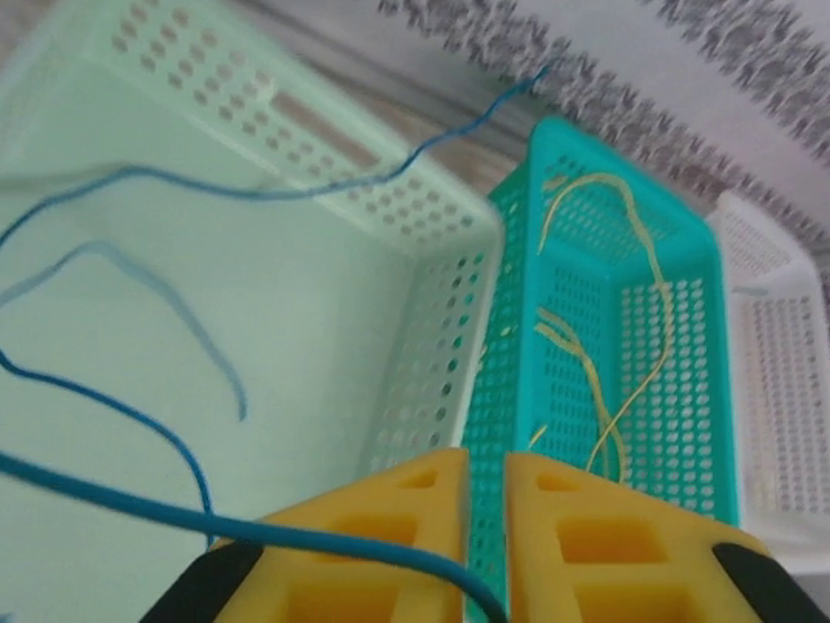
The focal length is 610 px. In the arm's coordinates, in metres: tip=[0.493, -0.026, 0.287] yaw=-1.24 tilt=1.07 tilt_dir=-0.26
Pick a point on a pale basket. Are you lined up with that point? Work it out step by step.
Pale basket: pixel (184, 51)
Spot straight below the gripper: (65, 479)
Offset right in the image: about -0.004 m
Offset up in the image: about 0.202 m
Image right, in the arm's axes = (cos(yaw), sin(yaw)) = (cos(-1.24), sin(-1.24)) = (0.325, -0.946)
Image up, in the arm's axes = (-sin(yaw), cos(yaw)) = (0.946, 0.325)
Move = offset right * image right + offset up * image up = -0.004 * (0.325, -0.946) + 0.202 * (0.946, 0.325) = (0.190, 0.069) m
New position = tip + move = (0.493, -0.026) + (0.190, 0.069) = (0.683, 0.043) m
Distance to move = sqrt(0.190^2 + 0.069^2) = 0.202 m
Lined up (within 0.02 m)? 0.202 >= 0.02, so no
